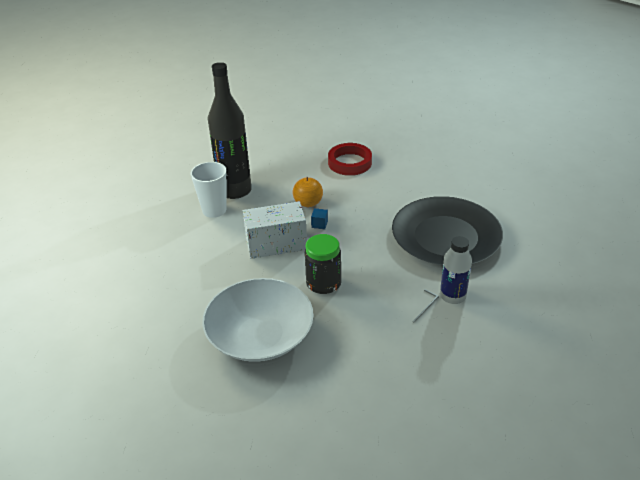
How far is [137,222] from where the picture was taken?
4.810 feet

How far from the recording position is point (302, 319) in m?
1.207

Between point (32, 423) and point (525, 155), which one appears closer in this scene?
point (32, 423)

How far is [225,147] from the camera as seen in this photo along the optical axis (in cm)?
143.6

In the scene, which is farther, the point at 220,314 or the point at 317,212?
the point at 317,212

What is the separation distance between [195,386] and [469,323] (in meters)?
0.489

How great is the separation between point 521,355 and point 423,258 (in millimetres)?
270

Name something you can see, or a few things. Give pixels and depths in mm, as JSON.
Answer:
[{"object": "bottle", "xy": [456, 271], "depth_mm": 1205}]

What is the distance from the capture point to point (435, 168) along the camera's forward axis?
62.75 inches

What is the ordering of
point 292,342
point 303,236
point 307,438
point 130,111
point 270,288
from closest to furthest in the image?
point 307,438 → point 292,342 → point 270,288 → point 303,236 → point 130,111

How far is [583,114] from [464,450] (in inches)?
42.63

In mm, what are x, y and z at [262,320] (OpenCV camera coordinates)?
(-104, 145, 1232)

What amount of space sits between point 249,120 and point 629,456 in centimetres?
118.7

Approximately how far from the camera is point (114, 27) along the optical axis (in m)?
2.271

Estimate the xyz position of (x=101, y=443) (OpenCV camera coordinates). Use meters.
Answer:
(-0.335, 0.312, 1.049)

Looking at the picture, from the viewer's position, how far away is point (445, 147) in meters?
1.662

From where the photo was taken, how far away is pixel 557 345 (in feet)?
3.856

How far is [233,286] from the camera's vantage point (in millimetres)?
1243
